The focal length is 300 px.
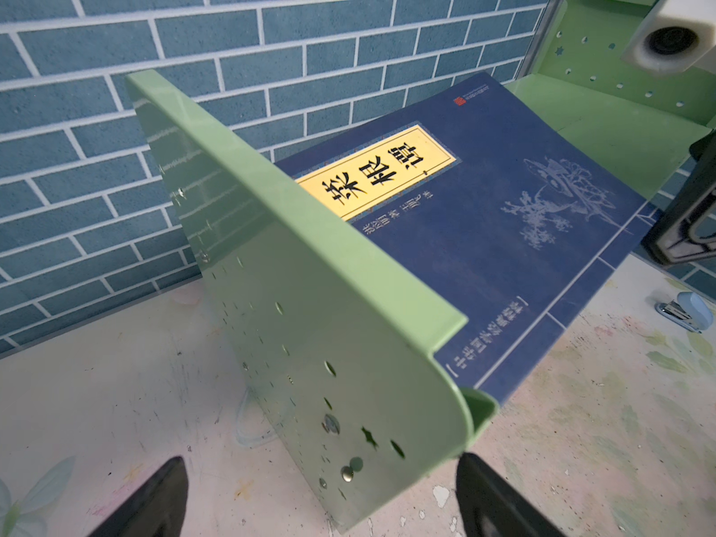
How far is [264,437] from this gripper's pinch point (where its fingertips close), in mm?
324

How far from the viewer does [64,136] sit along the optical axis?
1.038 ft

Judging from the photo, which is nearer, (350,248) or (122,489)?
(350,248)

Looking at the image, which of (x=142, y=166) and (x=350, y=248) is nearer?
(x=350, y=248)

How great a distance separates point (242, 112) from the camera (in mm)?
435

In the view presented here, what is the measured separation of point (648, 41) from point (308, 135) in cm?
42.3

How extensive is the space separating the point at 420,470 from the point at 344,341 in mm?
38

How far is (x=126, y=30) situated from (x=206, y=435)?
0.44 metres

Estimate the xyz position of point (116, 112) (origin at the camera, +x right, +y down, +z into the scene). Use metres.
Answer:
(-0.288, -0.174, 0.338)

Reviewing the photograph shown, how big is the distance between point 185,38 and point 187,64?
0.02m

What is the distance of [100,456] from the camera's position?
0.32m

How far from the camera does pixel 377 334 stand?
6.7 centimetres

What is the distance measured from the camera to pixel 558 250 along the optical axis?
0.498ft

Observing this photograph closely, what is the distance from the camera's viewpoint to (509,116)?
0.20 meters

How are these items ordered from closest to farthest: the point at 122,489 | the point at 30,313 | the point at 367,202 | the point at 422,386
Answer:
the point at 422,386
the point at 367,202
the point at 122,489
the point at 30,313

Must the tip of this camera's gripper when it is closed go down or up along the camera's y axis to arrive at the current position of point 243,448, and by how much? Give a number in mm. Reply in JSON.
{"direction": "down", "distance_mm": 152}

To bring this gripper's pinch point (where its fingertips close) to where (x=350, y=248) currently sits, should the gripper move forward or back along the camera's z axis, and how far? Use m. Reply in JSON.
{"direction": "back", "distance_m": 0.017}

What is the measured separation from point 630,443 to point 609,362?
114mm

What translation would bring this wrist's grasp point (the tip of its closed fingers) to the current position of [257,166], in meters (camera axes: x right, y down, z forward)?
(-0.018, -0.087, 0.002)

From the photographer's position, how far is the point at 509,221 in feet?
0.51

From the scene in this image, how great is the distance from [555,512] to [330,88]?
610 millimetres

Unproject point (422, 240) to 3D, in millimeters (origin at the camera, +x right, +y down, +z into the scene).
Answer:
(27, -10, 138)

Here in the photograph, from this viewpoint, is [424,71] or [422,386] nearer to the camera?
[422,386]

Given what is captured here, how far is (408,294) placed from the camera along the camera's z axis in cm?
6.4

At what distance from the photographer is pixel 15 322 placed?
1.245 ft

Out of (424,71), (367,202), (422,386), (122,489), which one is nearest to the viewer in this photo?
(422,386)

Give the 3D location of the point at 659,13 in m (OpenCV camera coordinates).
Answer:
(0.139, -0.111, 0.173)
